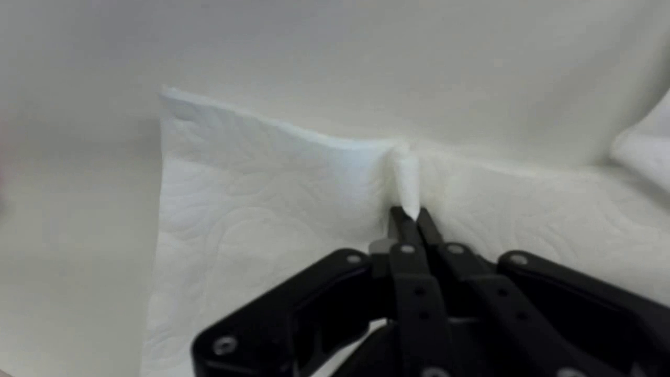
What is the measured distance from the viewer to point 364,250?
17.4 centimetres

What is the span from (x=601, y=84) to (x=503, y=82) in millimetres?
34

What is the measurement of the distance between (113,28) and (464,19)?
6.11 inches

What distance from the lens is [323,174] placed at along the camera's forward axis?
167 mm

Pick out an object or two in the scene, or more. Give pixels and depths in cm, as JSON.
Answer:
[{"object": "paper towel", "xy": [250, 209], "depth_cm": 18.0}]

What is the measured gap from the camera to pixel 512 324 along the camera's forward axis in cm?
8.6

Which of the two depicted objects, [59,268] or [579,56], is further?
[59,268]

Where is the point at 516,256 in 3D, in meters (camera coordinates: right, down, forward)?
(0.056, 0.021, 0.121)

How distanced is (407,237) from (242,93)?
0.098 meters

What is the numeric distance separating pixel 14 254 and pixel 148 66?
144mm

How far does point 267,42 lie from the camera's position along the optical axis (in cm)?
16.6

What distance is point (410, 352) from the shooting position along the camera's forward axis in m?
0.074

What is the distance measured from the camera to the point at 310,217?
0.175 m

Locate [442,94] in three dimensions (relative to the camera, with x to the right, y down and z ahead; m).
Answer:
(0.043, -0.039, 0.157)

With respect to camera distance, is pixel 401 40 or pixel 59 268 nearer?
pixel 401 40

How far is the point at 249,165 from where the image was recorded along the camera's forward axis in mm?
175

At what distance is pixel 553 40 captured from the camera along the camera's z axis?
0.144 meters

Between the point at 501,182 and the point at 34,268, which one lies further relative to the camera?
the point at 34,268
